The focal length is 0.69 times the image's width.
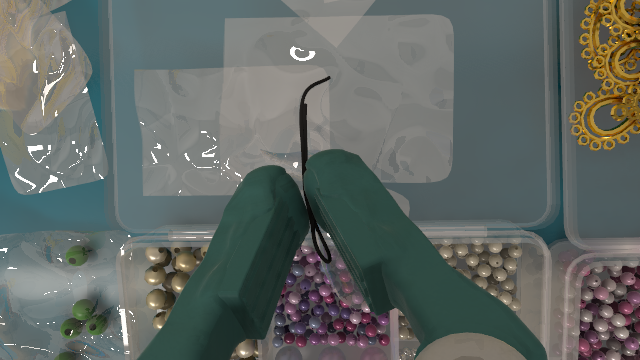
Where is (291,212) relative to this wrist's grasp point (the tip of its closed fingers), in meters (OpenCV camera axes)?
(-0.003, 0.006, -0.011)

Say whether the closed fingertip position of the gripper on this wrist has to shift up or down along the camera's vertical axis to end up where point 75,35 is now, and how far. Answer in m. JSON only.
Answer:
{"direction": "up", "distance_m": 0.053}

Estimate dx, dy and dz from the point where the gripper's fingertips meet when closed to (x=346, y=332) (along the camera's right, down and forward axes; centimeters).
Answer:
(1.3, 5.2, 3.4)

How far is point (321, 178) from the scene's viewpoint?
10.6 cm

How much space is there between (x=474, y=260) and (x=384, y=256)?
0.07 metres

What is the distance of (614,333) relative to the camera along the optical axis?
0.474ft

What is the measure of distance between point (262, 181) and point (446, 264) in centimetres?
4.9

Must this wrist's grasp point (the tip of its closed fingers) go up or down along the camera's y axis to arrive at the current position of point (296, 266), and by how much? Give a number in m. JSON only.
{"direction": "down", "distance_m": 0.027}

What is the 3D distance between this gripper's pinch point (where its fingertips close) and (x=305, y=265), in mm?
42

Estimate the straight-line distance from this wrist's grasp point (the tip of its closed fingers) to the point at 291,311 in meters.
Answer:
0.05

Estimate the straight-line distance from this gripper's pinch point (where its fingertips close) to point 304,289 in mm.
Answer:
45

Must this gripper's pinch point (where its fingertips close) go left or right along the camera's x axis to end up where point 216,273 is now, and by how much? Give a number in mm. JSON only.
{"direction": "left", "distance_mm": 18}

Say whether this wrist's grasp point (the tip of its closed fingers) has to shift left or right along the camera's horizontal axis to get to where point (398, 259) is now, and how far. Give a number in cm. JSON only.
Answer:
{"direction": "right", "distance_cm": 1.9}

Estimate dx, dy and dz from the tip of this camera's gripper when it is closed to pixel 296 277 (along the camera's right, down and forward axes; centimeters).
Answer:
(-0.4, 3.1, 3.1)

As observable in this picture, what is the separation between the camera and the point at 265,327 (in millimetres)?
95

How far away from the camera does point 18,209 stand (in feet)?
0.55

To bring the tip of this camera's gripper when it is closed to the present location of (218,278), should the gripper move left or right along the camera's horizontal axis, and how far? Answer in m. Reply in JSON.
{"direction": "left", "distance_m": 0.017}

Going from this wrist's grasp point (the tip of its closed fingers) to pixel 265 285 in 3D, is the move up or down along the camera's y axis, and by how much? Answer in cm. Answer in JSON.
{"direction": "down", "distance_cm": 2.1}

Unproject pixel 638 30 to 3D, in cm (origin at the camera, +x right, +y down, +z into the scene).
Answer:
(8.9, -4.2, 12.3)
